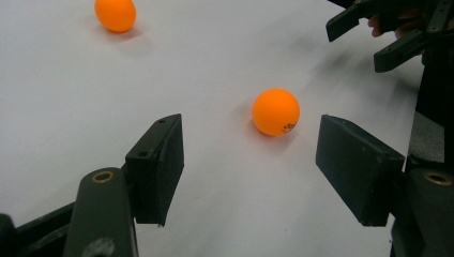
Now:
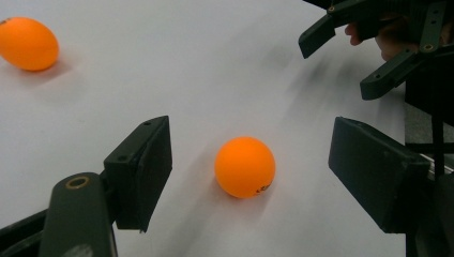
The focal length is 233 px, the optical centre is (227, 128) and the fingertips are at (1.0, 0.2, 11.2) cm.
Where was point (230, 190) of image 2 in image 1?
[262, 128]
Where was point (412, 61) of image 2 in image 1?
[420, 40]
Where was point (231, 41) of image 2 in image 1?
[267, 27]
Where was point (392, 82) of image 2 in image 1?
[401, 56]
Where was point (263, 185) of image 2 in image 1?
[290, 123]
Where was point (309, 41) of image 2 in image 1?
[336, 26]
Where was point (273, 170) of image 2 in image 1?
[298, 113]
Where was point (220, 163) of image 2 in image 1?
[257, 105]
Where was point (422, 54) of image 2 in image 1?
[428, 34]
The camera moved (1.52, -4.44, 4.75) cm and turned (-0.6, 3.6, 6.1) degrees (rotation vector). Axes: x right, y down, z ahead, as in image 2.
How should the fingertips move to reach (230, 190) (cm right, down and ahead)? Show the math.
Match in image 1: (262, 128)
Lens distortion: small
Without the rotation = (262, 128) rotated by (0.6, -3.6, -6.1) degrees = (247, 123)
Disparity in y = 123 - 190 = -67 px
Pixels from centre = 123 - 128 = -5 px
Depth = (focal length × move down - pixels from centre × move ahead) / disparity = (233 × (-4.44) - (-5) × 4.75) / (-67) = (-1034.52 - (-23.75)) / (-67) = -1010.77 / (-67) = 15.1 cm
Right of the camera = (x - centre x) × depth / focal length = (230 - 227) × 15.1 / 233 = 0.2 cm
Down from the camera = (y - centre y) × depth / focal length = (190 - 128) × 15.1 / 233 = 4.0 cm
Offset = (right, down, depth) - fingertips = (0.2, 4.0, 15.1) - (1.0, 0.2, 11.2) = (-0.8, 3.8, 3.9) cm
Would the fingertips close on that exact spot? no
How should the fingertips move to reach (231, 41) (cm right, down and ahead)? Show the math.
Match in image 1: (267, 27)
Lens distortion: small
Without the rotation = (267, 27) rotated by (0.6, -3.6, -6.1) degrees = (241, 22)
Disparity in y = 22 - 41 = -19 px
Pixels from centre = 22 - 128 = -106 px
Depth = (focal length × move down - pixels from centre × move ahead) / disparity = (233 × (-4.44) - (-106) × 4.75) / (-19) = (-1034.52 - (-503.5)) / (-19) = -531.02 / (-19) = 27.9 cm
Right of the camera = (x - centre x) × depth / focal length = (231 - 227) × 27.9 / 233 = 0.5 cm
Down from the camera = (y - centre y) × depth / focal length = (41 - 128) × 27.9 / 233 = -10.4 cm
Offset = (right, down, depth) - fingertips = (0.5, -10.4, 27.9) - (1.0, 0.2, 11.2) = (-0.5, -10.6, 16.7) cm
Would the fingertips close on that exact spot? no
